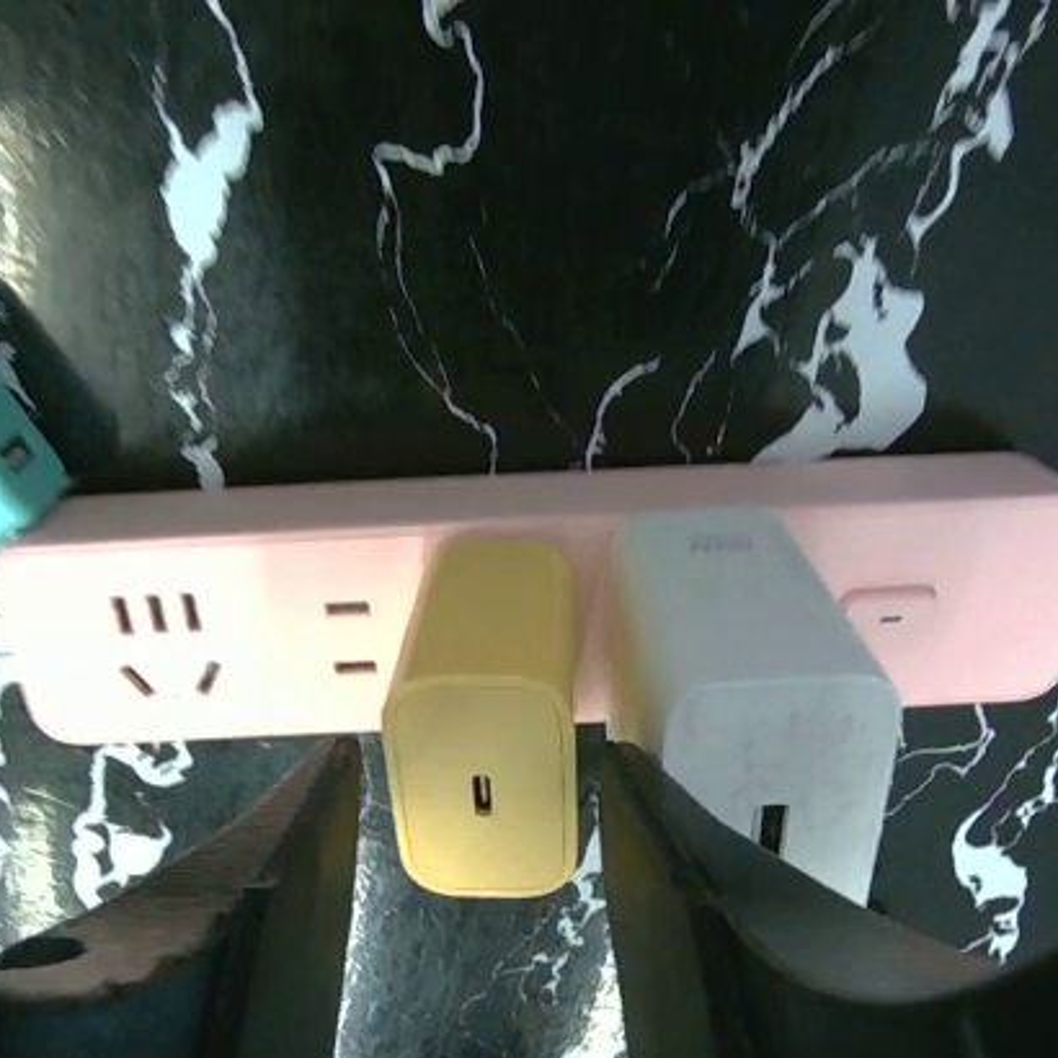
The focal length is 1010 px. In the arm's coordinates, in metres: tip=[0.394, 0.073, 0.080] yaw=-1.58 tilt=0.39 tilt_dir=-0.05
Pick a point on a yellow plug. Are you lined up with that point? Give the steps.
Yellow plug: pixel (476, 716)
Going straight down, the gripper lands at: (478, 761)
Offset right in the picture: about -0.001 m
Offset up in the picture: about 0.009 m
Picture right, in the arm's axes = (cos(yaw), sin(yaw)) = (cos(-1.58), sin(-1.58)) = (-0.009, -1.000)
Picture up, in the arm's axes = (-sin(yaw), cos(yaw)) = (1.000, -0.009)
Move = offset right * picture right + offset up * picture up = -0.001 * (-0.009, -1.000) + 0.009 * (1.000, -0.009) = (0.009, 0.001) m
New position = tip + move = (0.394, 0.073) + (0.009, 0.001) = (0.403, 0.074) m
Length of the move = sqrt(0.009^2 + 0.001^2) = 0.009 m
Lined up (within 0.02 m)? 0.009 < 0.02, so yes
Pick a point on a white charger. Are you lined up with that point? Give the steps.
White charger: pixel (747, 682)
Going straight down, the gripper lands at: (478, 761)
Offset right in the picture: about 0.034 m
Offset up in the picture: about 0.020 m
Picture right, in the arm's axes = (cos(yaw), sin(yaw)) = (cos(-1.58), sin(-1.58)) = (-0.009, -1.000)
Picture up, in the arm's axes = (-sin(yaw), cos(yaw)) = (1.000, -0.009)
Move = offset right * picture right + offset up * picture up = 0.034 * (-0.009, -1.000) + 0.020 * (1.000, -0.009) = (0.020, -0.034) m
New position = tip + move = (0.394, 0.073) + (0.020, -0.034) = (0.414, 0.039) m
Length of the move = sqrt(0.020^2 + (-0.034)^2) = 0.039 m
Lined up (within 0.02 m)? 0.039 >= 0.02, so no
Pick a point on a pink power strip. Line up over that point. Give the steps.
Pink power strip: pixel (179, 612)
Going straight down, the gripper lands at: (478, 761)
Offset right in the picture: about -0.055 m
Offset up in the picture: about 0.003 m
Picture right, in the arm's axes = (cos(yaw), sin(yaw)) = (cos(-1.58), sin(-1.58)) = (-0.009, -1.000)
Picture up, in the arm's axes = (-sin(yaw), cos(yaw)) = (1.000, -0.009)
Move = offset right * picture right + offset up * picture up = -0.055 * (-0.009, -1.000) + 0.003 * (1.000, -0.009) = (0.003, 0.055) m
New position = tip + move = (0.394, 0.073) + (0.003, 0.055) = (0.397, 0.128) m
Length of the move = sqrt(0.003^2 + 0.055^2) = 0.055 m
Lined up before moving (within 0.02 m)? 0.055 >= 0.02, so no
